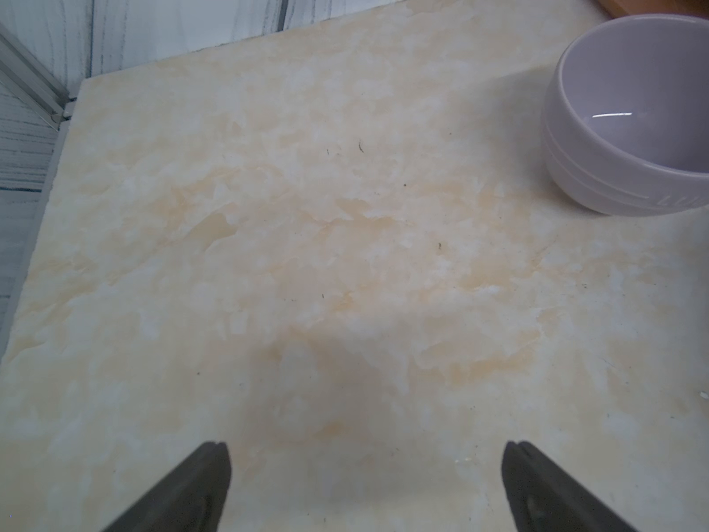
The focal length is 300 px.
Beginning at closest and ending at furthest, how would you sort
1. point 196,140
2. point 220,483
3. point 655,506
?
point 220,483, point 655,506, point 196,140

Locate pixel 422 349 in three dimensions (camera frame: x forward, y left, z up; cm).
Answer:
(17.7, -4.1, -4.7)

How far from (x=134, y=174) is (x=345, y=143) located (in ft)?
0.62

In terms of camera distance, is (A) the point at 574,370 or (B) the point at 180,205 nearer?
(A) the point at 574,370

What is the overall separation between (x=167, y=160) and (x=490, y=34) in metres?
0.32

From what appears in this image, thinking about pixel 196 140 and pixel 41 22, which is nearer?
pixel 196 140

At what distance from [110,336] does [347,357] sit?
0.543 ft

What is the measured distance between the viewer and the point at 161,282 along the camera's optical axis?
0.22 m

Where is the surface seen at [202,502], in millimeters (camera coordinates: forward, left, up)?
(76, 40, -59)

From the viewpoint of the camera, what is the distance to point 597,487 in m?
0.14

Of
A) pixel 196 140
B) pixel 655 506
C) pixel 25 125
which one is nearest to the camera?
pixel 655 506

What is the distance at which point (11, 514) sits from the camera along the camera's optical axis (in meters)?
0.16

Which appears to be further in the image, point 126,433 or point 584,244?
point 584,244

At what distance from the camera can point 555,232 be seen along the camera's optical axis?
7.88 inches

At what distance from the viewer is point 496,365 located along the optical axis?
0.554 ft

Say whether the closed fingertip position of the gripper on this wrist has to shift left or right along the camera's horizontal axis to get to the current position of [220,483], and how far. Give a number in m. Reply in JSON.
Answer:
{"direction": "left", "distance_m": 0.041}

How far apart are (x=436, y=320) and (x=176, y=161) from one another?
0.26 metres

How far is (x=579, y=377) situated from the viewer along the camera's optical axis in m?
0.16

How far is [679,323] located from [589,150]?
110mm

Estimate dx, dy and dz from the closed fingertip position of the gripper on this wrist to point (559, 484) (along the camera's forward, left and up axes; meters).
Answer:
(-0.023, -0.049, 0.006)

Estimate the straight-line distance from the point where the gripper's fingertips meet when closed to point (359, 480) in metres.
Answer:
0.08

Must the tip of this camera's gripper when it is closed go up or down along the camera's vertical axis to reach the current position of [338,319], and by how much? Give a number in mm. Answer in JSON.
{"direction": "up", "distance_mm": 22}

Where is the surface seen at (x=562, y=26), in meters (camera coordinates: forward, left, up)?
(0.288, -0.193, 0.208)

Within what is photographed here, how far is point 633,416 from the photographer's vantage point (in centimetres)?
15.2

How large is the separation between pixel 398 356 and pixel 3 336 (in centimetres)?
28.9

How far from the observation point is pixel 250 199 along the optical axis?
24.2 cm

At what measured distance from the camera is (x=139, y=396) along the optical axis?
0.602 ft
